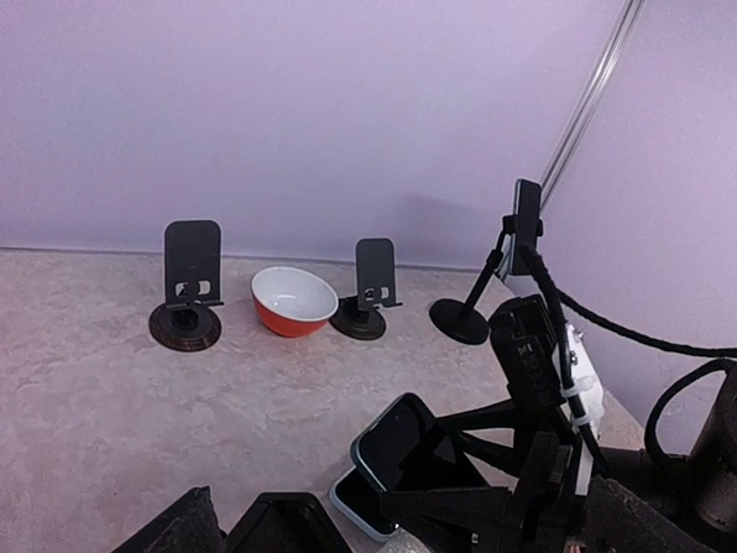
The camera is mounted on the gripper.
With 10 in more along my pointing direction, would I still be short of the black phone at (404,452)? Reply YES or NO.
NO
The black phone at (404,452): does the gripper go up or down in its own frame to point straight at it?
down
